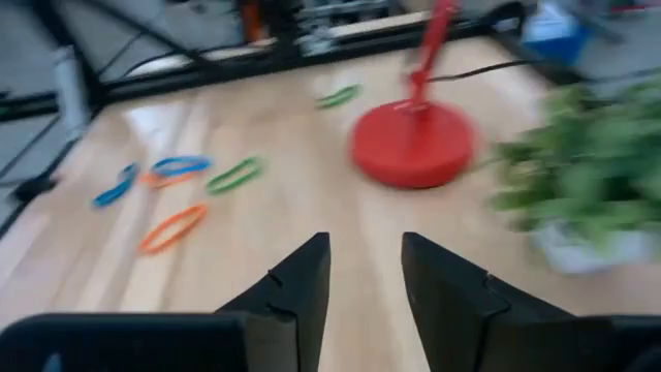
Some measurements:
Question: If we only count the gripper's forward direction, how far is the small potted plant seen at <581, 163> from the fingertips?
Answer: About 8.7 cm.

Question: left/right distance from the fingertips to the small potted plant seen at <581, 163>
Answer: It comes to 13.2 cm to the right.

